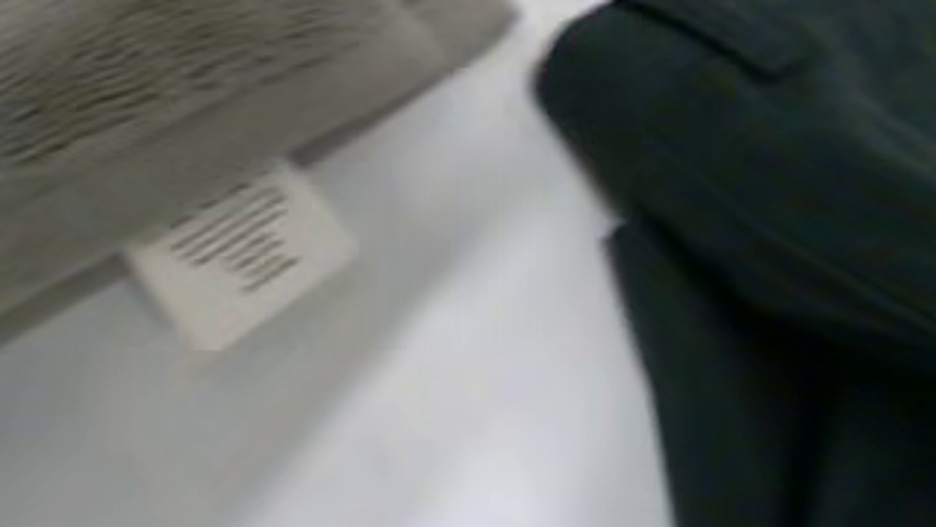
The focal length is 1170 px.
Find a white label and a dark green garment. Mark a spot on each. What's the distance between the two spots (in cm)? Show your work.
White label: pixel (245, 251), depth ≈ 23.8 cm
Dark green garment: pixel (919, 295), depth ≈ 22.0 cm
Gap across the image ≈ 13.0 cm
Depth gap = 23.8 − 22.0 = 1.8 cm
Total distance = √(gap across the image² + depth gap²) = √(13.0² + 1.8²) = 13.1 cm
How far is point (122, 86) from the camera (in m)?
0.234
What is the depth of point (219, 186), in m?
0.239
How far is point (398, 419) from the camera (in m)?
0.237
